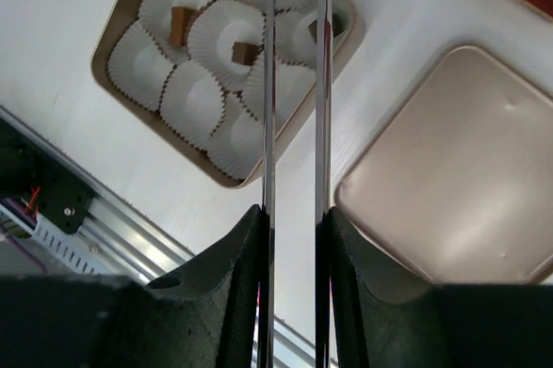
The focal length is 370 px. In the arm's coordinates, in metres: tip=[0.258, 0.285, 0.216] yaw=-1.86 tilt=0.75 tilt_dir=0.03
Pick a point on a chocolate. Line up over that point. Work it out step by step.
Chocolate: pixel (246, 53)
Going straight down, the gripper lands at: (359, 153)
Gap right in the picture ≈ -0.098 m
Gap up in the picture ≈ 0.087 m
Picture right, in the arm's axes = (cos(yaw), sin(yaw)) = (cos(-1.86), sin(-1.86)) = (-0.285, -0.958)
Picture up, in the arm's axes = (-sin(yaw), cos(yaw)) = (0.958, -0.285)
Move = gap right × picture right + gap up × picture up = -0.098 × (-0.285, -0.958) + 0.087 × (0.958, -0.285) = (0.111, 0.069) m
Target = tip + move = (0.258, 0.285) + (0.111, 0.069) = (0.369, 0.354) m
Distance to move = √(0.111² + 0.069²) = 0.131 m
Already lined up (within 0.02 m)? 0.131 ≥ 0.02, so no
